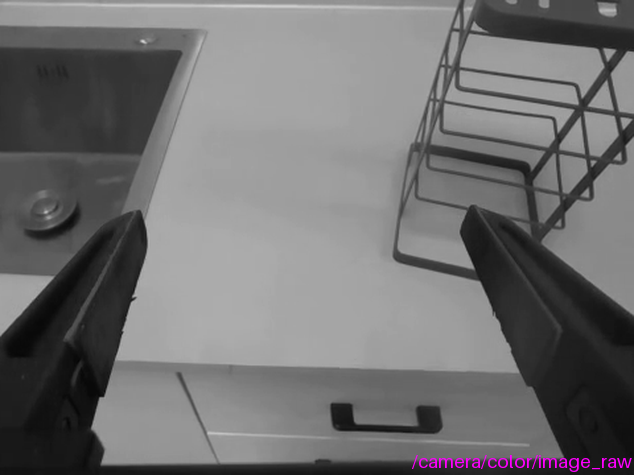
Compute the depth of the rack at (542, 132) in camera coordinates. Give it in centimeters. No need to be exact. 49 centimetres.
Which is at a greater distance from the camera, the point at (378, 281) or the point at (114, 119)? The point at (114, 119).
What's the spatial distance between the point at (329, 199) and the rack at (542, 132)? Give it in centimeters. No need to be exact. 27 centimetres.
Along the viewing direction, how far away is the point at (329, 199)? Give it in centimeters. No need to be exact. 38 centimetres.
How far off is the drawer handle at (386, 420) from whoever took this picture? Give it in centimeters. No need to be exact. 38 centimetres.
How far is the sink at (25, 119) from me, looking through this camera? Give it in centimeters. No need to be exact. 58 centimetres.
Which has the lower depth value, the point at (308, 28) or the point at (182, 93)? The point at (182, 93).
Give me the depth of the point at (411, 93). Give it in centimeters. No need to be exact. 51 centimetres.
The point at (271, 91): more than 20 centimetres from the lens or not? Yes.
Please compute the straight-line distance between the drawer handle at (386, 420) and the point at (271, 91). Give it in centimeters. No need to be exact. 36 centimetres.
